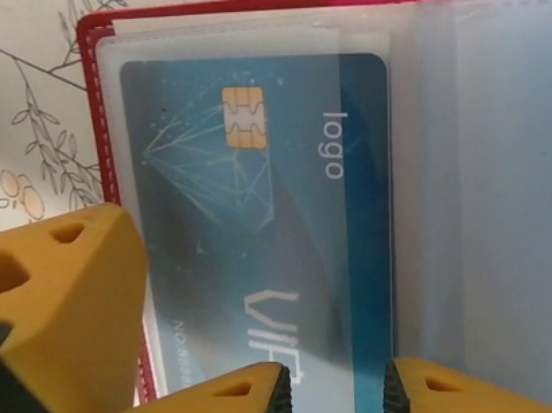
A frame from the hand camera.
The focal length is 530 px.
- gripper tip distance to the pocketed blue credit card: 0.044 m.
